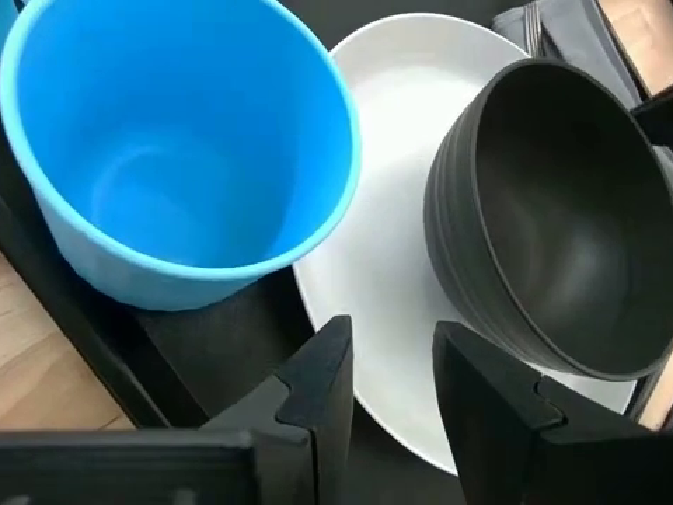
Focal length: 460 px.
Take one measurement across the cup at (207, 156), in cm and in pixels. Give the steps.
True span ≈ 7.9 cm
Edges: (14, 156), (358, 156)
Apparent span = 358 − 14 = 344 px
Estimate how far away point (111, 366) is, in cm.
15.3
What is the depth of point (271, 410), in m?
0.063
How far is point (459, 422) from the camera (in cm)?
8.6
